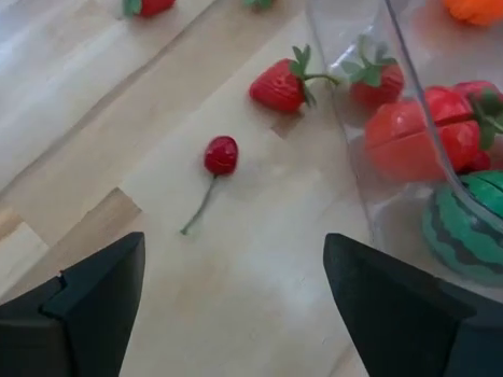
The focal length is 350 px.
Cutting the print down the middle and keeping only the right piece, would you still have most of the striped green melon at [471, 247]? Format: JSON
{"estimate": "yes"}
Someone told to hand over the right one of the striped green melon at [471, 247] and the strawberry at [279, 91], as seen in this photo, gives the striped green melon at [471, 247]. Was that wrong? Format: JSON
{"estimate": "no"}
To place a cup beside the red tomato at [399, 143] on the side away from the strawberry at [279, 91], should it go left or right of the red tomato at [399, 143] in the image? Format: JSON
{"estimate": "right"}
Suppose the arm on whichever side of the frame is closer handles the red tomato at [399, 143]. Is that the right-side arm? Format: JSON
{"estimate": "yes"}
